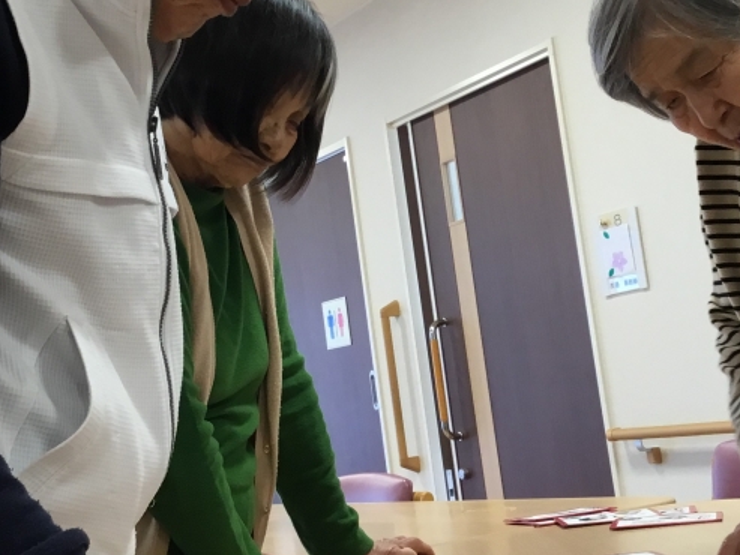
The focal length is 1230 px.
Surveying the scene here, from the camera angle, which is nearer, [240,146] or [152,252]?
[152,252]

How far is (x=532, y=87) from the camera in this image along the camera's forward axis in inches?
198

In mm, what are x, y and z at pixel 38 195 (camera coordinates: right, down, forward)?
(-255, -63, 937)

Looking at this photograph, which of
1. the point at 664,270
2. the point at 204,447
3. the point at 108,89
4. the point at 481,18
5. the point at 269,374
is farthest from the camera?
the point at 481,18

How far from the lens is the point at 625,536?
65.5 inches

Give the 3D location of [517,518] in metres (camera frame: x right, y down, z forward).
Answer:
(0.25, 0.40, 2.07)

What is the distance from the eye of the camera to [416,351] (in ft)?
19.1

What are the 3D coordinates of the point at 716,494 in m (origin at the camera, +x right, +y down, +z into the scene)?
(0.68, 0.42, 2.43)

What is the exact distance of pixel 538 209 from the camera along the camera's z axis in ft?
16.6

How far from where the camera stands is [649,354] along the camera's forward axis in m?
4.53

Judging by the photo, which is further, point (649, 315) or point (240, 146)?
point (649, 315)

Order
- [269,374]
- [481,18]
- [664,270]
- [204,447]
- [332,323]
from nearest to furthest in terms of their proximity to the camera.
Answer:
[204,447]
[269,374]
[664,270]
[481,18]
[332,323]

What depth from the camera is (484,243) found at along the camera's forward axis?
538 centimetres

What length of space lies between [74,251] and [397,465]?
16.8 feet

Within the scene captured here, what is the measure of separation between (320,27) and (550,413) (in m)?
3.69

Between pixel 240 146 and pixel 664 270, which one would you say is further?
pixel 664 270

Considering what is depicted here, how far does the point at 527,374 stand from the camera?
5.19 metres

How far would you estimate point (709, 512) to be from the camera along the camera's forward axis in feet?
5.86

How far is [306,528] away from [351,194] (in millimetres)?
4573

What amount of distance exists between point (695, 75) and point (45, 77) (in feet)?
2.79

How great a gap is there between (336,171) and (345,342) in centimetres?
89

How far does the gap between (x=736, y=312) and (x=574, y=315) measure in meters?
3.22

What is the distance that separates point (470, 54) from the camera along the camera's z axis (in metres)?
5.31
